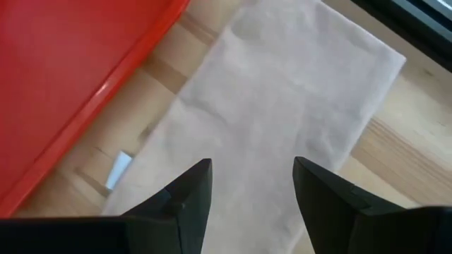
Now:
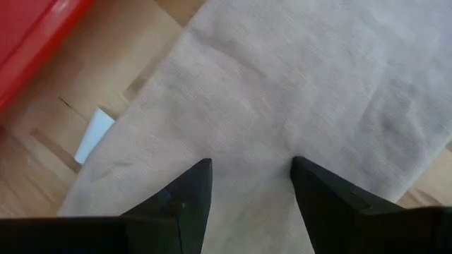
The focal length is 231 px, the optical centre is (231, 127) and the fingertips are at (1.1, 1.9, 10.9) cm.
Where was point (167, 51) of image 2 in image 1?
[164, 111]
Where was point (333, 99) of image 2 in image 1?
[274, 133]
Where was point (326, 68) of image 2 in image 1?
[267, 115]
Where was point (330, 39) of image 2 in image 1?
[267, 97]
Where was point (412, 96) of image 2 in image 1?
[323, 126]
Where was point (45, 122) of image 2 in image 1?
[84, 162]
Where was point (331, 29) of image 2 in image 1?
[268, 90]
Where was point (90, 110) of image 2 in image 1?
[115, 152]
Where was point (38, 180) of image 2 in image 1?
[77, 203]
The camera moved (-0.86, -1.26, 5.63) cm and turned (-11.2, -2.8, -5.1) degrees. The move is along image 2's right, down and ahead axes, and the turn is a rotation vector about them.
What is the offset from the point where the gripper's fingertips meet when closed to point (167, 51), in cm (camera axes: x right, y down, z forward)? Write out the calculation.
Same point in image 1: (164, 111)
Lens distortion: small
With the camera's turn undone = (164, 111) rotated by (11.2, 2.8, 5.1) degrees = (178, 59)
Parallax in x = 178 - 167 = 11 px
Pixels from centre = 178 - 231 = -53 px
Depth = (focal length * move right - pixels from centre * move ahead) / parallax = (231 * (-0.86) - (-53) * 5.63) / 11 = (-198.66 - (-298.39)) / 11 = 99.73 / 11 = 9.1 cm
Right of the camera = (x - centre x) * depth / focal length = (167 - 231) * 9.1 / 231 = -2.5 cm
Down from the camera = (y - centre y) * depth / focal length = (51 - 127) * 9.1 / 231 = -3.0 cm
Offset = (right, down, depth) - fingertips = (-2.5, -3.0, 9.1) - (1.1, 1.9, 10.9) = (-3.6, -4.9, -1.8) cm
Would closing now pinch that exact spot? no
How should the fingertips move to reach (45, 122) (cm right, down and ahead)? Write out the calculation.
Same point in image 1: (84, 162)
Lens distortion: small
With the camera's turn undone = (84, 162) rotated by (11.2, 2.8, 5.1) degrees = (100, 104)
Parallax in x = 100 - 45 = 55 px
Pixels from centre = 100 - 231 = -131 px
Depth = (focal length * move right - pixels from centre * move ahead) / parallax = (231 * (-0.86) - (-131) * 5.63) / 55 = (-198.66 - (-737.53)) / 55 = 538.87 / 55 = 9.8 cm
Right of the camera = (x - centre x) * depth / focal length = (45 - 231) * 9.8 / 231 = -7.9 cm
Down from the camera = (y - centre y) * depth / focal length = (122 - 127) * 9.8 / 231 = -0.2 cm
Offset = (right, down, depth) - fingertips = (-7.9, -0.2, 9.8) - (1.1, 1.9, 10.9) = (-9.0, -2.1, -1.1) cm
Would closing now pinch that exact spot? no
